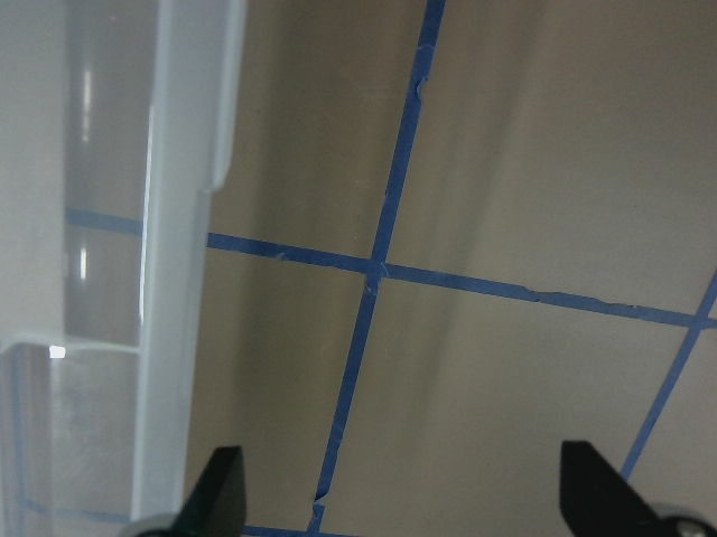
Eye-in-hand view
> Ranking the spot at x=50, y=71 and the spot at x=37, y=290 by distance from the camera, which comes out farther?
The spot at x=37, y=290.
